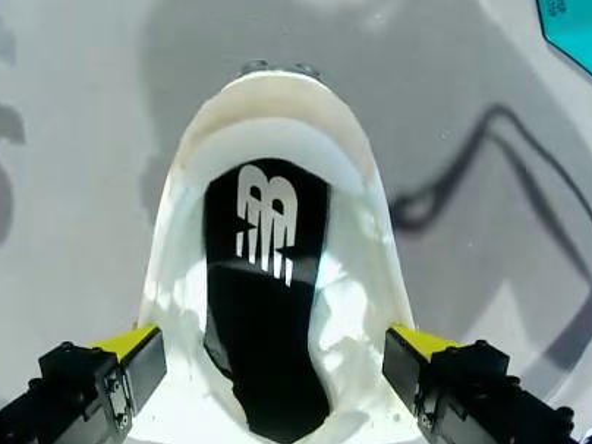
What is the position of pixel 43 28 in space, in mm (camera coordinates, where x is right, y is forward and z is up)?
(-197, 147, 155)

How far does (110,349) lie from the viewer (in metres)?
0.08

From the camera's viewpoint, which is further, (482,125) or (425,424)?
(482,125)

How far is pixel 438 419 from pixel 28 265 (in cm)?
28.2

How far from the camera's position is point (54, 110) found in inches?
6.44

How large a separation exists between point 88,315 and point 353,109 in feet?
0.79

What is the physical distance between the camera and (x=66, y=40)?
0.504 feet

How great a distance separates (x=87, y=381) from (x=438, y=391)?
0.296ft

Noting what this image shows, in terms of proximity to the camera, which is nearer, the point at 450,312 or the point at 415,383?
the point at 415,383

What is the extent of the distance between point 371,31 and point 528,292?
0.25 m

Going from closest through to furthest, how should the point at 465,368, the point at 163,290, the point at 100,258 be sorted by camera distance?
1. the point at 465,368
2. the point at 163,290
3. the point at 100,258

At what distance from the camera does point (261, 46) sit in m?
0.17

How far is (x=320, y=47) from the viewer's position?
17.3cm

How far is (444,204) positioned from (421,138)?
0.05 metres

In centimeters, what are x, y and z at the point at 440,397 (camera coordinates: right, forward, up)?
(4.0, 6.8, -4.7)

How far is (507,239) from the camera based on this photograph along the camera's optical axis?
0.684ft

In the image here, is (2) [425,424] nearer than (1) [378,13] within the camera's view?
Yes

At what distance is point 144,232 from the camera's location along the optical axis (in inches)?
7.32

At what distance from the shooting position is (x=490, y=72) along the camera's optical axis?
18.3cm

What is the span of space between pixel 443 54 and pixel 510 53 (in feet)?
0.25

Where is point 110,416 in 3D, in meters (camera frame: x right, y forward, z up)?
(-0.048, 0.059, -0.052)

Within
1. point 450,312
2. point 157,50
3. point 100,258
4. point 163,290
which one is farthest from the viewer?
point 450,312

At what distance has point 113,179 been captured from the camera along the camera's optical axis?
0.18 metres
